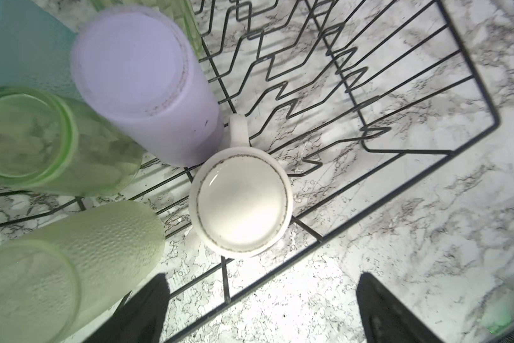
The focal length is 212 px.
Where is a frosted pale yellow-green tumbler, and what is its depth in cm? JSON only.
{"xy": [79, 259], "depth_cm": 11.5}
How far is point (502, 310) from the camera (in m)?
0.32
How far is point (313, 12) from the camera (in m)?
0.30
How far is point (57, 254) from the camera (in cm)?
10.8
